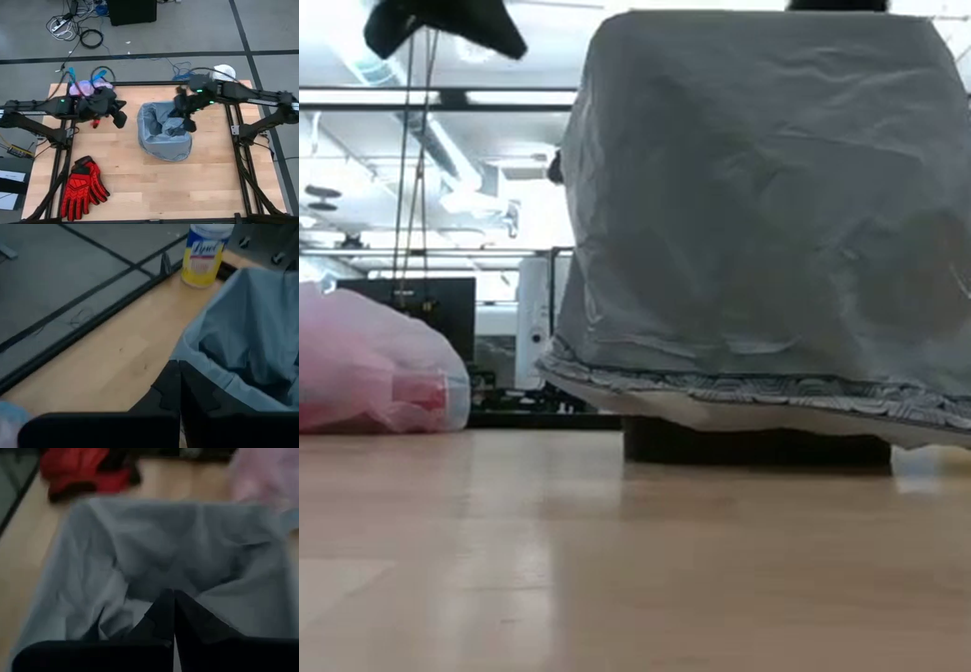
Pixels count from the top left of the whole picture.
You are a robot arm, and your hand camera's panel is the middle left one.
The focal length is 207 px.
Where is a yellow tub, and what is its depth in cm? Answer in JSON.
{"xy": [204, 251], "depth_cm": 53.6}
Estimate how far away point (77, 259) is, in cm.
220.2
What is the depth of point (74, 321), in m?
1.67
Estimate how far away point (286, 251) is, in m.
2.49
